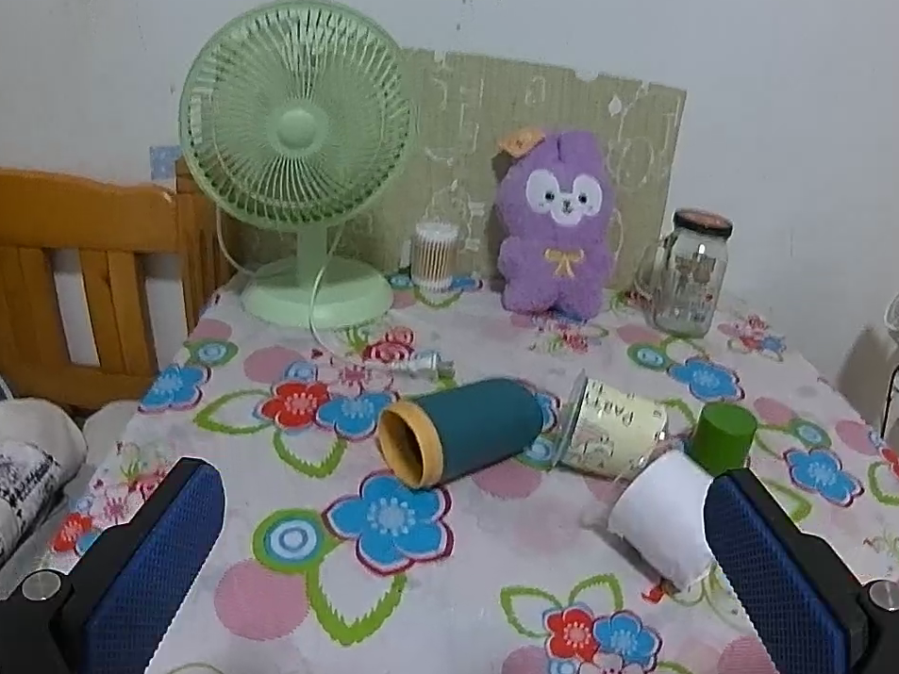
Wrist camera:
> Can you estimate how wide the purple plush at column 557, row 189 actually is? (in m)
0.122 m
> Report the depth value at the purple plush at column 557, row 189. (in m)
0.649 m
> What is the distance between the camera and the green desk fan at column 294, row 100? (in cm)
45.4 cm
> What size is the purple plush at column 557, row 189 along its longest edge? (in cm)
21.0 cm
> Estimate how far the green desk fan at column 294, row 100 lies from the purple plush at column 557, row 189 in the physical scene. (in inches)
12.6 in
